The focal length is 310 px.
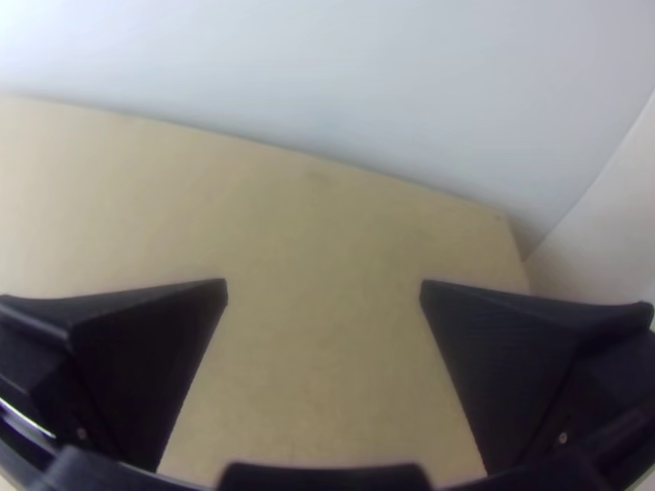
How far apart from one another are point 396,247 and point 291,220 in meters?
0.120

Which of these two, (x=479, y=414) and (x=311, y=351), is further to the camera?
(x=311, y=351)

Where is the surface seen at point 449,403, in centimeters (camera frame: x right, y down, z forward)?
(11.2, 15.1, 25.0)

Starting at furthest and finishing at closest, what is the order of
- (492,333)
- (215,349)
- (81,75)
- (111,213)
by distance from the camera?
(81,75) → (111,213) → (215,349) → (492,333)

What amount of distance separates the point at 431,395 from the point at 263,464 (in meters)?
0.156

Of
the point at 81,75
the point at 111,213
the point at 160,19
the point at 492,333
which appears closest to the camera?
the point at 492,333

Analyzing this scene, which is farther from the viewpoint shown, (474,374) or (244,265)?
(244,265)

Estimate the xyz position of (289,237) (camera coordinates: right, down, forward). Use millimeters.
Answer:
(-38, -8, 318)

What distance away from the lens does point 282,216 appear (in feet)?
1.087

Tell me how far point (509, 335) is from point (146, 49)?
59.1cm

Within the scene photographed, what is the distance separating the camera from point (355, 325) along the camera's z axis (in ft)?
0.915

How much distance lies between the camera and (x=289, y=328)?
0.261 metres

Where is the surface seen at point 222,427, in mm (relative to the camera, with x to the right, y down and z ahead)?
(-77, 139, 196)

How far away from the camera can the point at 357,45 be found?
1.253 ft

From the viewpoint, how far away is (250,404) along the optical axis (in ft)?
0.701

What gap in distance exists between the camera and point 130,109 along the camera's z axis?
0.483 m

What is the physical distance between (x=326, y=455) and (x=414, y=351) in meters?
0.127

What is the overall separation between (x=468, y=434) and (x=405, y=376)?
9.0cm

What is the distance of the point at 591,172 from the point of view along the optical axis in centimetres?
49.4

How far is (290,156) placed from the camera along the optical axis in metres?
0.394

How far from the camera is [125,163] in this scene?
1.022 feet

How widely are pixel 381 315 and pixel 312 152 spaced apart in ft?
1.149
